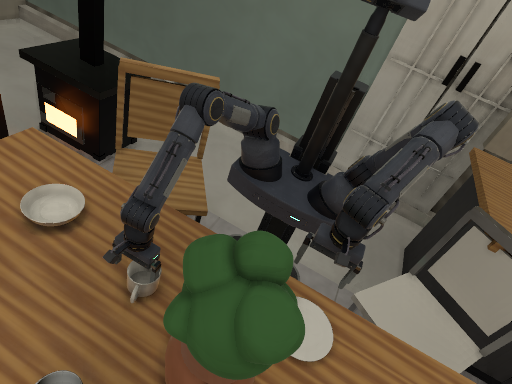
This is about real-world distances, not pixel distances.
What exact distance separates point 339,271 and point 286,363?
1428 millimetres

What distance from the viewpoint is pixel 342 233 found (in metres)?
0.709

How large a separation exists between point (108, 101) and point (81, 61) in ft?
1.062

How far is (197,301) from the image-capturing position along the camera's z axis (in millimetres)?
583

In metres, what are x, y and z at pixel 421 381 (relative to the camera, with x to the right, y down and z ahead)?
(0.490, 0.561, 0.998)

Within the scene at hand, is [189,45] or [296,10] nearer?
[296,10]

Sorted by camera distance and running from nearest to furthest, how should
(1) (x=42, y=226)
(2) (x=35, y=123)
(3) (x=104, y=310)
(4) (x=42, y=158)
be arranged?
(3) (x=104, y=310) < (1) (x=42, y=226) < (4) (x=42, y=158) < (2) (x=35, y=123)

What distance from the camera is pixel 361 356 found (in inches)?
39.41

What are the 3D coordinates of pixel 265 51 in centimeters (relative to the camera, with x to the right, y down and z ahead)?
(7.8, -115.0, 276.4)

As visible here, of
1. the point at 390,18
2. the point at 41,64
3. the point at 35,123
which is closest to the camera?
the point at 41,64

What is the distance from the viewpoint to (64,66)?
2063 millimetres

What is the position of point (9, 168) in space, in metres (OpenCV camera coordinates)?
(-0.827, -0.079, 1.133)

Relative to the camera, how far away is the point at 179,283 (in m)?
1.003

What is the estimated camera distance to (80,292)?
2.944 ft

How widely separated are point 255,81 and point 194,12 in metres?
0.759

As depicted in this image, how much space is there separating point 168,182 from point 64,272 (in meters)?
0.422

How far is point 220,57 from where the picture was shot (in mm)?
2951

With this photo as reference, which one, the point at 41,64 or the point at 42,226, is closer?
the point at 42,226

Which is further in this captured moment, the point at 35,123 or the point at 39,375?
the point at 35,123

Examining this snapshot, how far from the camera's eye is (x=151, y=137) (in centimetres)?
181.8

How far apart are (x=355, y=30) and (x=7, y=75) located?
2.804 metres

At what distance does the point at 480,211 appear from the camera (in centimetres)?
145.2

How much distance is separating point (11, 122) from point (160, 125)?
1.386 metres
